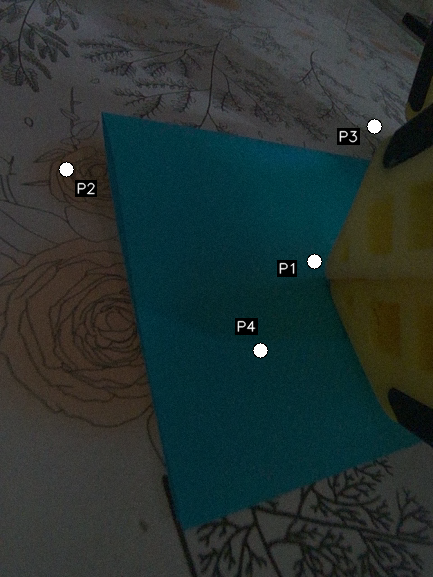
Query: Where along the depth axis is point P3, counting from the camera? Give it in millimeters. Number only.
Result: 177
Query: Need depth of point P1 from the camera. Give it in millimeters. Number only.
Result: 92
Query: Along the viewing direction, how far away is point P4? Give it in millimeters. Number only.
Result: 71
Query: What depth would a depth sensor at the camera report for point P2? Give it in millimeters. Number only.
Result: 88
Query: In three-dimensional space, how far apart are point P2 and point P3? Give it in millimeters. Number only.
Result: 157
